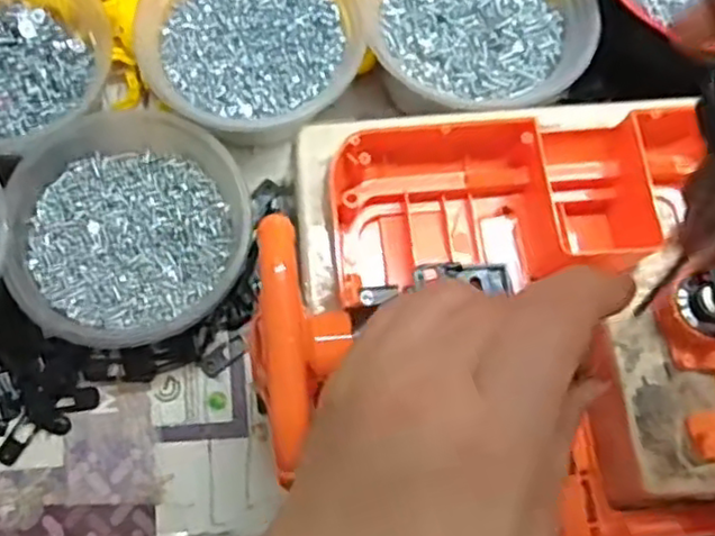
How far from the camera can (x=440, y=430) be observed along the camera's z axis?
182 millimetres

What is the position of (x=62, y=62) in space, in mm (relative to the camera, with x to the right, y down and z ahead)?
(-156, -108, 362)

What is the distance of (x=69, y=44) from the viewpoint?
0.364 metres

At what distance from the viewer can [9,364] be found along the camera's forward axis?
0.336 meters

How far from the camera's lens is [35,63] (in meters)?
0.362

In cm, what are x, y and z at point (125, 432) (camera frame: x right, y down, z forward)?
(-11.3, 7.9, 34.2)

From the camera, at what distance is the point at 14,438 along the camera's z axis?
333 mm

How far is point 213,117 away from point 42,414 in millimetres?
165

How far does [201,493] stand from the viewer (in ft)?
1.108

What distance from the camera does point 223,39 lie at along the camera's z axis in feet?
1.183

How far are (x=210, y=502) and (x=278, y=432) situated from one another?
0.117 m

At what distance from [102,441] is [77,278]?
8.0cm

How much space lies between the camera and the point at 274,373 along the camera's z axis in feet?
0.806

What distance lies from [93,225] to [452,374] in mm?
219

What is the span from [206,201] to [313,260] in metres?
0.071

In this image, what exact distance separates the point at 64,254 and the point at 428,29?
0.691ft

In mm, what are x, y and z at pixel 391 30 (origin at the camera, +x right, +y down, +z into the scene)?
(14, -117, 363)

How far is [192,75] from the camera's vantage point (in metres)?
0.348
